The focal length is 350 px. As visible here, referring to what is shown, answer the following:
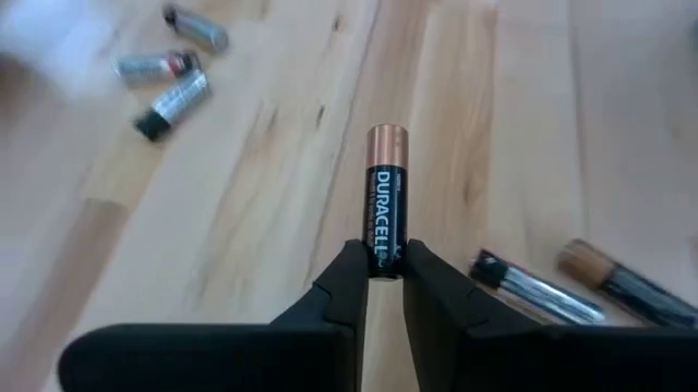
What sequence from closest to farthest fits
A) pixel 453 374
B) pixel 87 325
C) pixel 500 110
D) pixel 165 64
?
pixel 453 374 < pixel 87 325 < pixel 500 110 < pixel 165 64

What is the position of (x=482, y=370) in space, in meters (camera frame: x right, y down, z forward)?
(0.019, 0.025, 0.051)

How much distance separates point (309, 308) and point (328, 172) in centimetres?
12.6

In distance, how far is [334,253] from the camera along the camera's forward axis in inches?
6.57

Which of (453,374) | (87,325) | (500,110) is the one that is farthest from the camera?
(500,110)

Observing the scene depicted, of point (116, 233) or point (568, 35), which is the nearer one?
point (116, 233)

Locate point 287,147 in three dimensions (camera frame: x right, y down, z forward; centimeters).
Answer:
(-3.6, -2.9, 19.6)

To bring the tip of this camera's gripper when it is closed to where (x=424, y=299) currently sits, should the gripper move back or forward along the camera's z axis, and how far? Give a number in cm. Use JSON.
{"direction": "back", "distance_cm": 3.2}

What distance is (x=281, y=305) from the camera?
158mm

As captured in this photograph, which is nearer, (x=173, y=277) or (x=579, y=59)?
(x=173, y=277)

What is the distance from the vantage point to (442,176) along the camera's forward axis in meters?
0.181

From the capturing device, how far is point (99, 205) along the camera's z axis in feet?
0.618

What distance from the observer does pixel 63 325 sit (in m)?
0.161

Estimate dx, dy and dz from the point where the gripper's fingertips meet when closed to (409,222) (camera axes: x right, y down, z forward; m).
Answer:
(0.017, -0.008, 0.061)

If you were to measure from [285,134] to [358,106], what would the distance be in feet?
0.148

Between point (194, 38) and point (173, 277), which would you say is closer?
point (173, 277)

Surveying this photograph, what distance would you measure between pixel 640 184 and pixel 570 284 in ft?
0.218

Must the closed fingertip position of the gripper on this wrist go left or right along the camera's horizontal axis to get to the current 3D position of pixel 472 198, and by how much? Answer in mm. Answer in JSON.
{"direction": "right", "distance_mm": 49}

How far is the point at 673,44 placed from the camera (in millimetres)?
208

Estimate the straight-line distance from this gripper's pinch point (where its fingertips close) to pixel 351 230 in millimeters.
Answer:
63

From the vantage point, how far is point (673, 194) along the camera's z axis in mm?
167

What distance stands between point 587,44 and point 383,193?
0.194 meters

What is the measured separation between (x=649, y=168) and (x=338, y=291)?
185mm

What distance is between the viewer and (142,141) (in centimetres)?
20.6

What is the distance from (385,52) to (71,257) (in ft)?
0.684

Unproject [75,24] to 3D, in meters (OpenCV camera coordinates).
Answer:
(-0.206, -0.131, 0.260)

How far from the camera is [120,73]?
0.219 m
